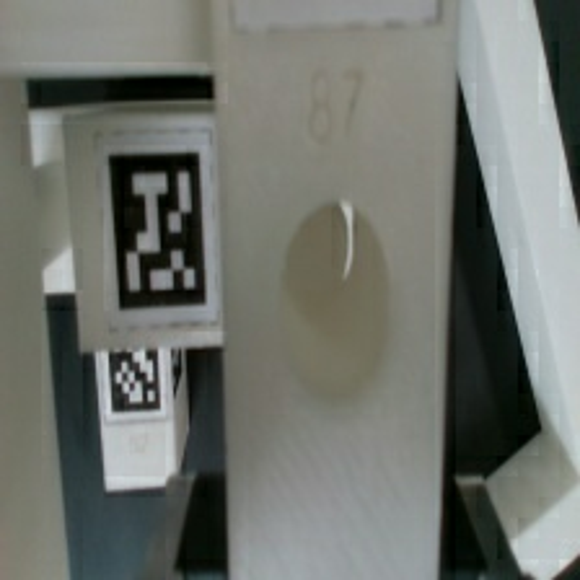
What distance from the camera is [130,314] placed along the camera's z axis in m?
0.098

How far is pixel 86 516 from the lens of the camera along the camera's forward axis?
213 mm

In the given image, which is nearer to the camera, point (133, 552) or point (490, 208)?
point (490, 208)

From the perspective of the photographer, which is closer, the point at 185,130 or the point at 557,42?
the point at 185,130

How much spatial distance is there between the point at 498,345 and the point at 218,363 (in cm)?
14.2

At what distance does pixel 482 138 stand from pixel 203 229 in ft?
0.458

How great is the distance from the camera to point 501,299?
8.07 inches

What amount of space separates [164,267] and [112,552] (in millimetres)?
159

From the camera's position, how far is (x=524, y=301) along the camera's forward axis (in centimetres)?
18.8

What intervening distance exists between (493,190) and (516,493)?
0.273ft

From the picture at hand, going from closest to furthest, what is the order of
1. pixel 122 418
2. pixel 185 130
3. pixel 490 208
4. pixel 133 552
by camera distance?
1. pixel 185 130
2. pixel 122 418
3. pixel 490 208
4. pixel 133 552

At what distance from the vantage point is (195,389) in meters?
0.206

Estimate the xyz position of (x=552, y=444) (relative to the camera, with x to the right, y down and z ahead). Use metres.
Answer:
(0.126, 0.043, 0.199)

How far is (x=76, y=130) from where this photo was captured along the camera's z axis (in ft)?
0.303

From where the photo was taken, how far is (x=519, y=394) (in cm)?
21.3

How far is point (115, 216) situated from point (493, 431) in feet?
0.642

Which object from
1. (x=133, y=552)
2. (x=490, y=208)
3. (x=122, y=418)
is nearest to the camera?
(x=122, y=418)

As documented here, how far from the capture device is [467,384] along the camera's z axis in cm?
21.1

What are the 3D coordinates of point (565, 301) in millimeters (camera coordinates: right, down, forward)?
(116, 4, 175)

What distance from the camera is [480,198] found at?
0.197 m

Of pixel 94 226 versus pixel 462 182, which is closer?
pixel 94 226

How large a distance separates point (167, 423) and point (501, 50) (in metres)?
0.160

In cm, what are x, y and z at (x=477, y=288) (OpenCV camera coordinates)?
(9.1, 0.1, 20.4)
